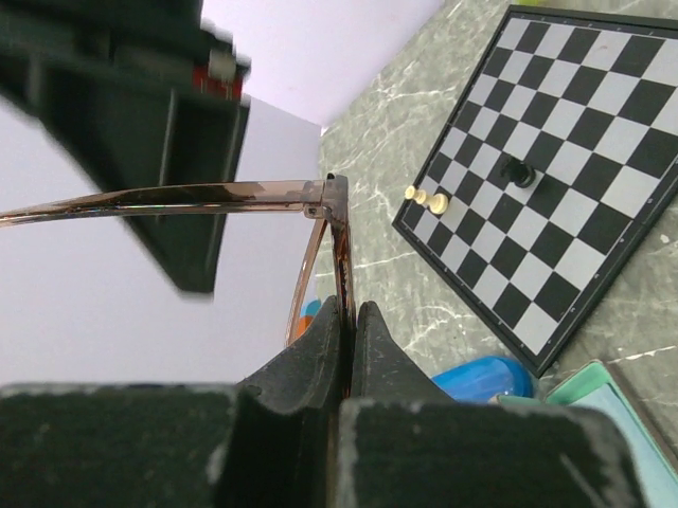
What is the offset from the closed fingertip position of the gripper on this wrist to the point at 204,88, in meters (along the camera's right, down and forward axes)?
(-0.056, -0.080, 0.025)

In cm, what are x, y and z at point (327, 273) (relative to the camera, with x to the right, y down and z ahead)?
(-1.8, 3.5, 81.6)

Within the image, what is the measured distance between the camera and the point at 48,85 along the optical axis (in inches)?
5.88

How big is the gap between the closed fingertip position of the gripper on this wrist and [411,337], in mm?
457

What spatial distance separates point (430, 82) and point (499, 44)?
0.16 m

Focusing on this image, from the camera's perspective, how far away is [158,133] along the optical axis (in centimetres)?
16.7

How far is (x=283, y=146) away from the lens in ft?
3.12

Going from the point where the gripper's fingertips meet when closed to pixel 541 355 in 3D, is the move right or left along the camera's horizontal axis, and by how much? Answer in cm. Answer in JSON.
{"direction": "right", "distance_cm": 17.7}

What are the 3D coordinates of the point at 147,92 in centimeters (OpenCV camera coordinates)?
(-6.5, -5.5, 16.1)

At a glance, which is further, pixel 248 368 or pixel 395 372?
pixel 248 368

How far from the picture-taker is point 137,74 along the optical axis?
6.02 inches

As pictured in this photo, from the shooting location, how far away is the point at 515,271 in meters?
0.44

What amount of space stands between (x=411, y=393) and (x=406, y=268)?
1.838 feet

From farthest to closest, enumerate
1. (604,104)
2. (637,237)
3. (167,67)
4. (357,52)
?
(357,52), (604,104), (637,237), (167,67)

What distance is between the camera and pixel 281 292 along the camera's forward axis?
32.16 inches

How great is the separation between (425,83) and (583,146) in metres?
0.35

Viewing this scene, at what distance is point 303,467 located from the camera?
53 millimetres

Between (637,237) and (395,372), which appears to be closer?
(395,372)

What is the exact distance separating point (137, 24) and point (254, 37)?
0.74 m

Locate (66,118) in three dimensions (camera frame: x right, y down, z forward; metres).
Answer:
(-0.089, -0.045, 0.157)

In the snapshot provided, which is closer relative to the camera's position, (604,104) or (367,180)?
(604,104)

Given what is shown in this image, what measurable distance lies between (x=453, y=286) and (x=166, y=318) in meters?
0.43

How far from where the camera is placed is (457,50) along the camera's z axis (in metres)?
0.65

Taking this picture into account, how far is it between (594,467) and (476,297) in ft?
1.55

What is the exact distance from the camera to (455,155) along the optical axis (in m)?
0.57

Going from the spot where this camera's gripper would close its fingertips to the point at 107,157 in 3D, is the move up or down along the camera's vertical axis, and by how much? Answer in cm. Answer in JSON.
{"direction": "up", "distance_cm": 5.2}

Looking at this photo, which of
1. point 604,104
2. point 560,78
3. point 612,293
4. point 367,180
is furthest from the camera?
point 367,180
